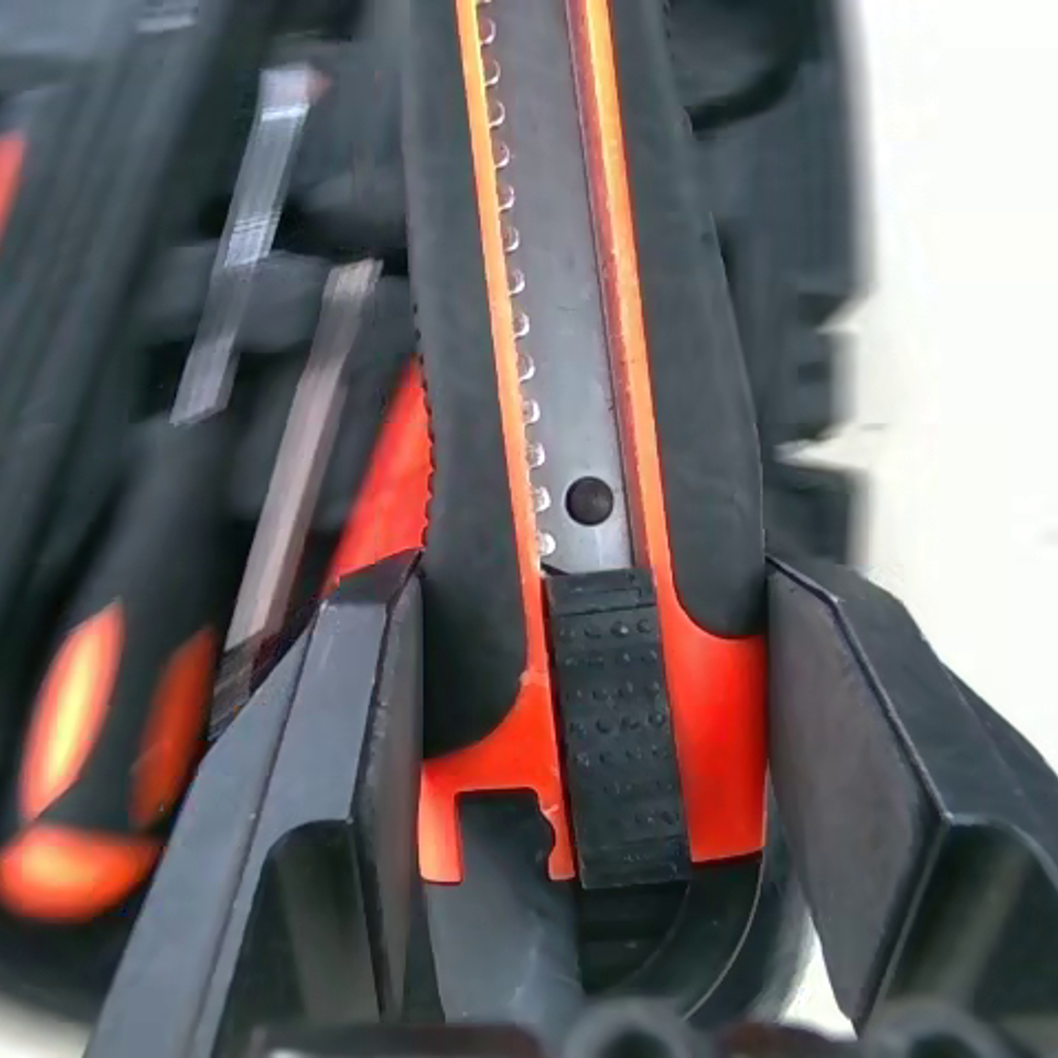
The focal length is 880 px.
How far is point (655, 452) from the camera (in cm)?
10.0
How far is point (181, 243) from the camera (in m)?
0.174
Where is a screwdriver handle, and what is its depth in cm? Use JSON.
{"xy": [126, 693], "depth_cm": 14.2}
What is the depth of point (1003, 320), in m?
0.199
